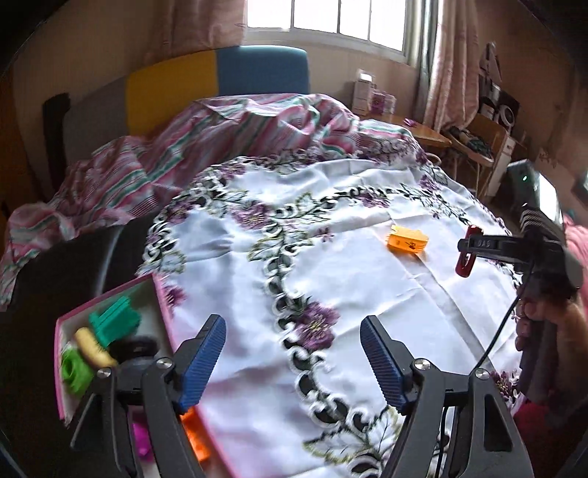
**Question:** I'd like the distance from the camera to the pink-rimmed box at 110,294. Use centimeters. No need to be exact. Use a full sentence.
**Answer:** The camera is separated from the pink-rimmed box at 110,294 by 21 cm.

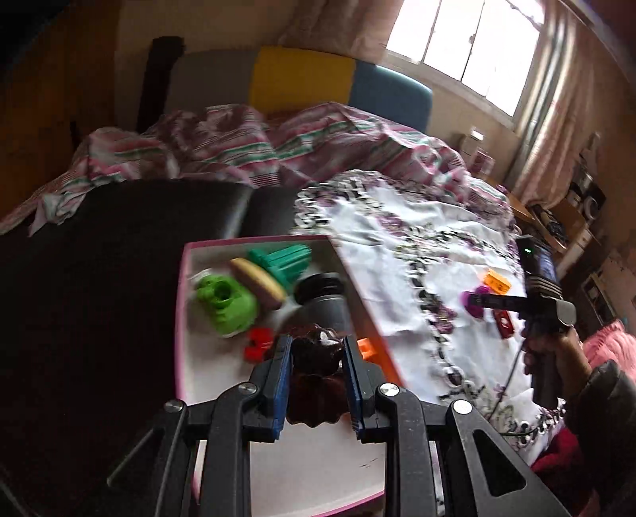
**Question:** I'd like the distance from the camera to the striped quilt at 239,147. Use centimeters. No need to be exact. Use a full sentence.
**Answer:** The camera is separated from the striped quilt at 239,147 by 55 cm.

